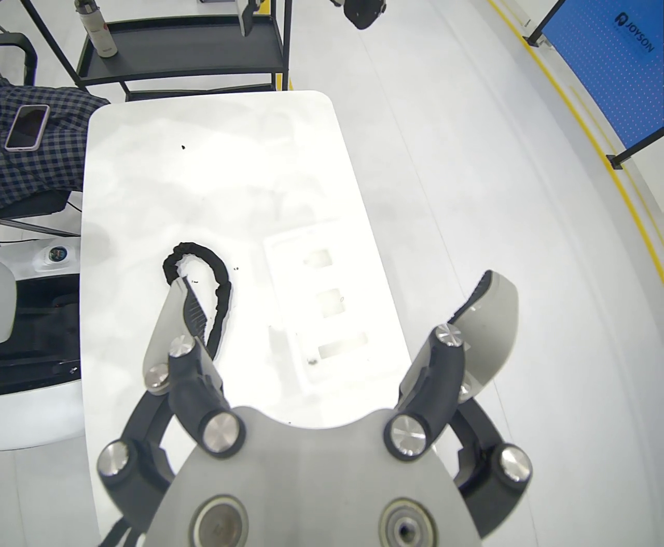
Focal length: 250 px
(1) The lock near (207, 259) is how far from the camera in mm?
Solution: Roughly 479 mm.
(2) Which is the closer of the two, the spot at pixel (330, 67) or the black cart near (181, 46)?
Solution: The black cart near (181, 46) is closer to the camera.
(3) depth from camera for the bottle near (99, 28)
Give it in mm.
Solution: Roughly 748 mm.
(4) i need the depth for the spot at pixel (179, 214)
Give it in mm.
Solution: Roughly 505 mm.
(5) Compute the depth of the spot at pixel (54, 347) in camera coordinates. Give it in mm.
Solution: Around 650 mm.
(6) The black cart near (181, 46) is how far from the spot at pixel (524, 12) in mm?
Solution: I get 3170 mm.
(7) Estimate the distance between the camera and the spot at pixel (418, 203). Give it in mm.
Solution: Its depth is about 1316 mm.
